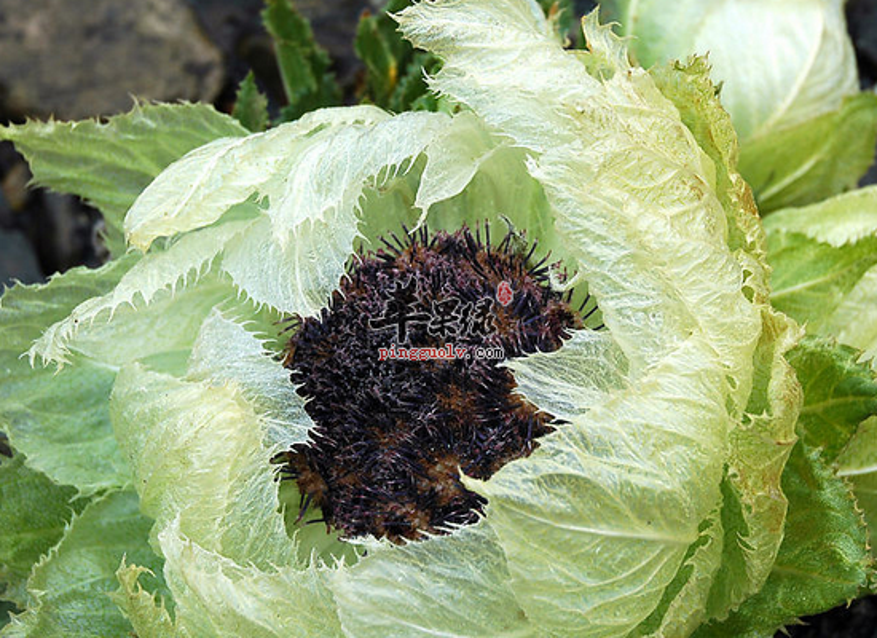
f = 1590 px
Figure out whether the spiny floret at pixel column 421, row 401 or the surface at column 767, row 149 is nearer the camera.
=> the spiny floret at pixel column 421, row 401
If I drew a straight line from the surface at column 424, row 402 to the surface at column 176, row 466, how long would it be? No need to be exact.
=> approx. 4 centimetres
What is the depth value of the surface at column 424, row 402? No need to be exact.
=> approx. 24 centimetres
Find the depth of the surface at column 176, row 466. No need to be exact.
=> approx. 23 centimetres
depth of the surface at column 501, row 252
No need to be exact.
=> approx. 26 centimetres
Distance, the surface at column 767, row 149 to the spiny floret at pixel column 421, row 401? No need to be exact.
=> approx. 10 centimetres
